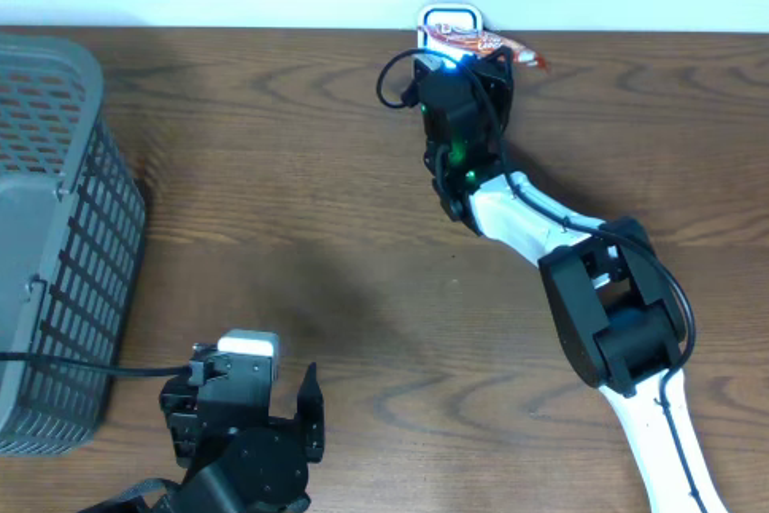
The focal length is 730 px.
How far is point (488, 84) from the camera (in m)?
0.853
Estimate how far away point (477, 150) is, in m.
0.801
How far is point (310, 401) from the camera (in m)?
0.582
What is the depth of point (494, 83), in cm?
84.6
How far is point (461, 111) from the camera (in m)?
0.748
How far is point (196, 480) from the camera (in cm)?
43.8
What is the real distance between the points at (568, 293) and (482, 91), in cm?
35.8
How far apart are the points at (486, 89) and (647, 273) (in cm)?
35.5
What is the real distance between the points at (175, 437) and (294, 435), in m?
0.098
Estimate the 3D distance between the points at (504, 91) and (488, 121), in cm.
3.9
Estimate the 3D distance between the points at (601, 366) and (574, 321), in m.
0.044
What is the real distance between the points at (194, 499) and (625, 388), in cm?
35.6
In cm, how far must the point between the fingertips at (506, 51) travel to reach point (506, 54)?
1.4
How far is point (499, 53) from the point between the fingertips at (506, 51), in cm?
1.5
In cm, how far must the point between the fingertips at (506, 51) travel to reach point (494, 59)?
2.6
